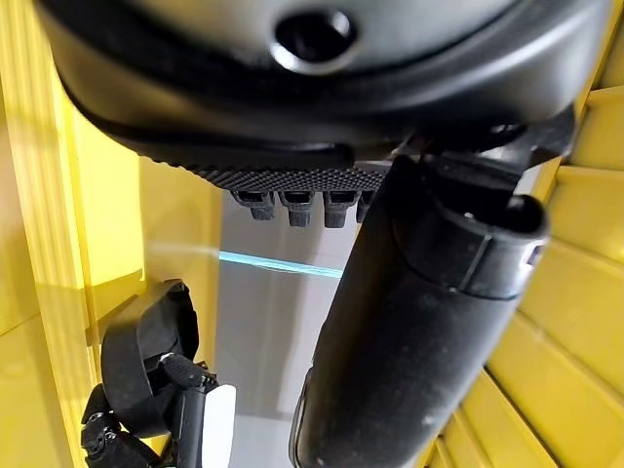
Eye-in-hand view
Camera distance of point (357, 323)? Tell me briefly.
In this image, the depth of point (357, 323) is roughly 7.1 centimetres.
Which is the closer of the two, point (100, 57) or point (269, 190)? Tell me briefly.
Out of point (100, 57) and point (269, 190), closest to the camera is point (100, 57).
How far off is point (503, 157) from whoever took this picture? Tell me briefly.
Measured from the camera, point (503, 157) is 5.6 centimetres away.
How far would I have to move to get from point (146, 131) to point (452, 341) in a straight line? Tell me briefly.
The distance from point (146, 131) to point (452, 341) is 8.0 centimetres.
